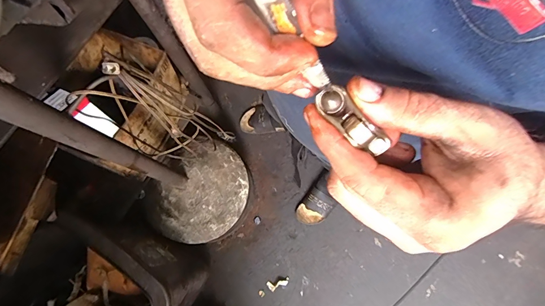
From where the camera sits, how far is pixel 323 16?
0.409 ft

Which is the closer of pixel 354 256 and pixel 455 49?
pixel 455 49

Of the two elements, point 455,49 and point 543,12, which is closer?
point 543,12

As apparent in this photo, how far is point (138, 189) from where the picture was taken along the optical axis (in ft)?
3.694

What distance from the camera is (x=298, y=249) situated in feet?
4.266

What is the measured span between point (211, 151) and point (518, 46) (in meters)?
1.025

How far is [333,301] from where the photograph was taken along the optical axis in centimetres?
127.2

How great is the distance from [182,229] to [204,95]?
47.7cm

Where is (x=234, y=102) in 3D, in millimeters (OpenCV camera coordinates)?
(-170, -226, 1442)

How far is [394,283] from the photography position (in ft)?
4.309

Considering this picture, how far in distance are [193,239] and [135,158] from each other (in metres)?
0.513

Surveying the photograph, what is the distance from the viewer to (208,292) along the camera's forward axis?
1259 mm

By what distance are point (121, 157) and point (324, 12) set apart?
63.5 cm

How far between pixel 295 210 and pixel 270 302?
0.370 metres

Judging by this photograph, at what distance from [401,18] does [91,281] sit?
1.027 metres

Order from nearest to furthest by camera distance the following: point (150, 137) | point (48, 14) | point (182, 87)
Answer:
point (48, 14) < point (150, 137) < point (182, 87)

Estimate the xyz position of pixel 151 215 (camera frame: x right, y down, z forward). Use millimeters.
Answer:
(-423, 219, 1133)

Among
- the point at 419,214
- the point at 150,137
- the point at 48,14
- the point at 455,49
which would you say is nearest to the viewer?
the point at 419,214

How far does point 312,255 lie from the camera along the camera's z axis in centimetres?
129.6

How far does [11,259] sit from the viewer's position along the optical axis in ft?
2.489

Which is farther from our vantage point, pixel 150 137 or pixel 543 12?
pixel 150 137

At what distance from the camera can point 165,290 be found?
0.721m

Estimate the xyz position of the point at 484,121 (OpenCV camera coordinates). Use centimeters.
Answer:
(9.7, -1.4, 14.7)
